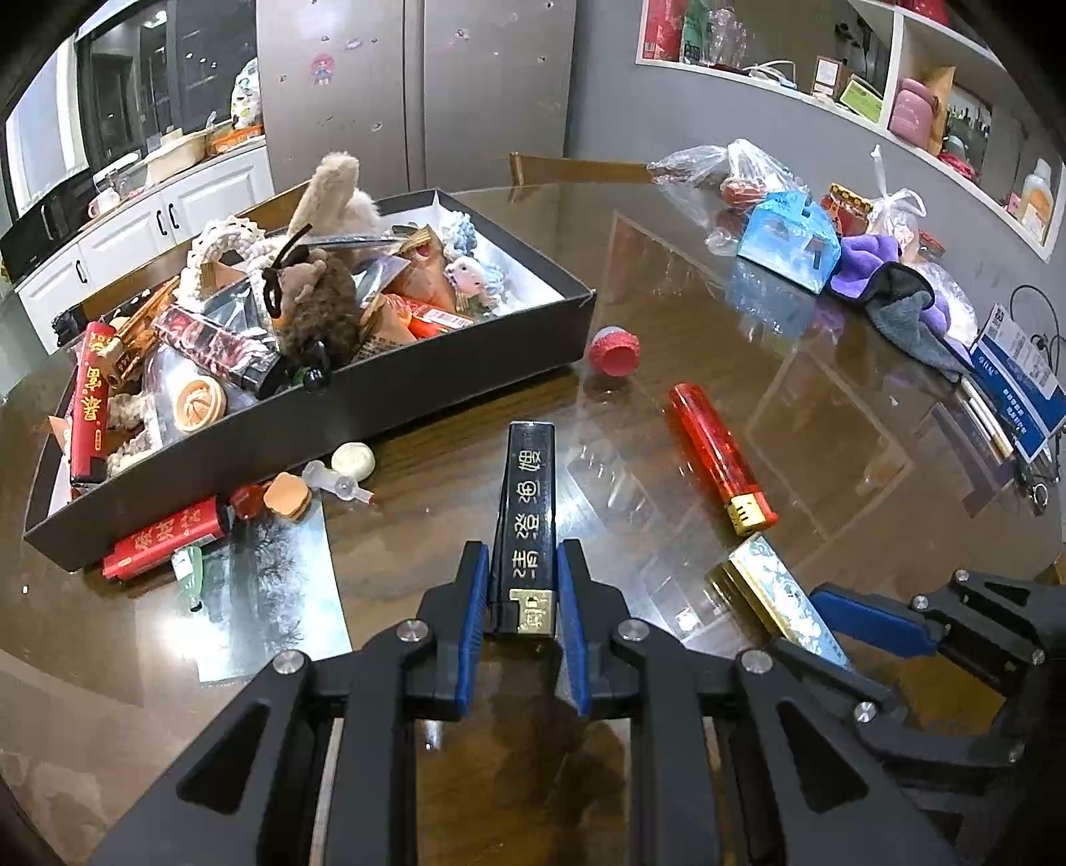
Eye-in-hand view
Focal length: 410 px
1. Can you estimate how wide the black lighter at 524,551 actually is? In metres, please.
0.018 m
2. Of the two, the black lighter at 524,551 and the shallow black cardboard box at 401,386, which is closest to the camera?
the black lighter
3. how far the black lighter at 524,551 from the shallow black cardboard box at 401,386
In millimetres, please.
83 mm
